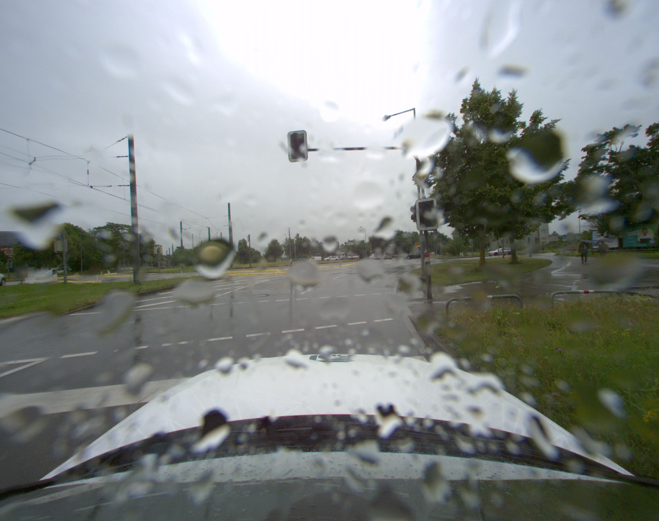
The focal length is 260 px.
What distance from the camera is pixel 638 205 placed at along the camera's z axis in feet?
110

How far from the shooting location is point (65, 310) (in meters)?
7.65

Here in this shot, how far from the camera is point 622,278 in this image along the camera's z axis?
10154 mm

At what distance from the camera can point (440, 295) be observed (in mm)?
8937

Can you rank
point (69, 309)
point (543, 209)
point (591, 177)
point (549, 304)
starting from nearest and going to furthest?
point (549, 304) → point (69, 309) → point (543, 209) → point (591, 177)

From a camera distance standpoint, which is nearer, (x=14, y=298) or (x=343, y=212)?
(x=14, y=298)

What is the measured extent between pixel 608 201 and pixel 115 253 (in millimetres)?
102423

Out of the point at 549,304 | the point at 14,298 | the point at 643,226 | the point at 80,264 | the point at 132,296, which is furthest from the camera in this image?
the point at 80,264

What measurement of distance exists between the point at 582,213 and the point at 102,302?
164ft

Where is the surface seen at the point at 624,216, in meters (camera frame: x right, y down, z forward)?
(35.89, -5.34, 32.24)

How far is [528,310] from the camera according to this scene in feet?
17.4

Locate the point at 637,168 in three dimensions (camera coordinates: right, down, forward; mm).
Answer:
(40049, -11821, 34339)

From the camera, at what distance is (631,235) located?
3374 cm

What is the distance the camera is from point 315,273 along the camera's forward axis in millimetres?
21083

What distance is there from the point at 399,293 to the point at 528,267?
1359 centimetres

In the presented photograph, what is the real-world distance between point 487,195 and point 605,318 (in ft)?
36.4

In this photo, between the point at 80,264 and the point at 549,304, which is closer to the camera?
the point at 549,304

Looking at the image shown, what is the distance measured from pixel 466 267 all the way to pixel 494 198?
8.41 meters

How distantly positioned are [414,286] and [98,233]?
92623 millimetres

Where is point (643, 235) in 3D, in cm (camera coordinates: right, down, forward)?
(3834, -306, 3240)

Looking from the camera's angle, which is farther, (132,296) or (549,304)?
(132,296)

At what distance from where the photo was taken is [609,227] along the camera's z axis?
116 feet

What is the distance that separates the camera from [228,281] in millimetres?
15605
